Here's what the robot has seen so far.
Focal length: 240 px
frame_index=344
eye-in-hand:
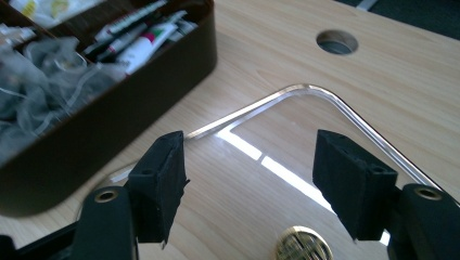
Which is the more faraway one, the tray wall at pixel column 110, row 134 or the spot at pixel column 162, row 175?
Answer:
tray wall at pixel column 110, row 134
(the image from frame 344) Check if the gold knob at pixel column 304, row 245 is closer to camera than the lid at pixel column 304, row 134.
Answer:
yes
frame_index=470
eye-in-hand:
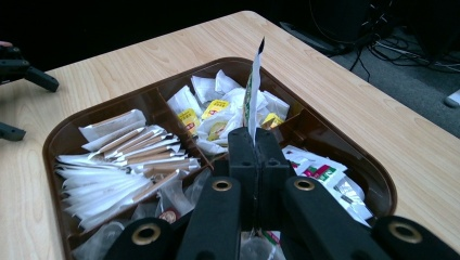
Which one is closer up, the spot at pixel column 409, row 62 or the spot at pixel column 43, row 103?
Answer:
spot at pixel column 43, row 103
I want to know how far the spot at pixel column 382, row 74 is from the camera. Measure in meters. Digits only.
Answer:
1.429
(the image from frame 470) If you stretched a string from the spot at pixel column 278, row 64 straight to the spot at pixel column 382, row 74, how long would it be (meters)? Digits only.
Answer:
1.342
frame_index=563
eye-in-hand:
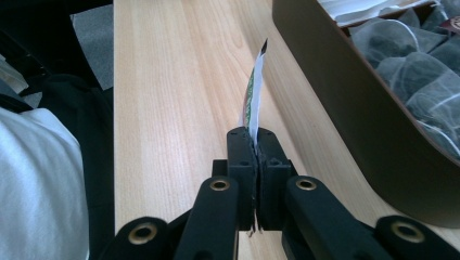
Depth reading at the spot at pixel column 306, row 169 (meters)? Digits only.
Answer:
0.160
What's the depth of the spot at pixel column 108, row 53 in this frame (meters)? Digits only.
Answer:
1.157
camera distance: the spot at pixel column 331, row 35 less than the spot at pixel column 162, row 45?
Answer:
yes
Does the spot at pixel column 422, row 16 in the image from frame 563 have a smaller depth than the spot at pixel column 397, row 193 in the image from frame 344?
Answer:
no
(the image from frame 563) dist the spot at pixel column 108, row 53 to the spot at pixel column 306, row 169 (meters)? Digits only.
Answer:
1.256
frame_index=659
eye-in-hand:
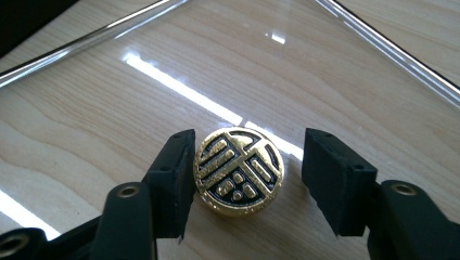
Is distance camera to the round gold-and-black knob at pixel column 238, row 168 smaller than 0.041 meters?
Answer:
no
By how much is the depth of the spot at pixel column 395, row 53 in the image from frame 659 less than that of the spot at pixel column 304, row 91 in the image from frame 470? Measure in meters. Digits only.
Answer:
0.224
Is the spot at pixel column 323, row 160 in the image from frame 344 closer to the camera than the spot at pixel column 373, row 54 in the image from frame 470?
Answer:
yes
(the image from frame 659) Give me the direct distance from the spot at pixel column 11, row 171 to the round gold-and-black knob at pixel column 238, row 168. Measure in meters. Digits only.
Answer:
0.113
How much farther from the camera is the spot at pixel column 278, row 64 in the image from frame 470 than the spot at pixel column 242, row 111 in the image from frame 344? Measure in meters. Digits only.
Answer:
0.183
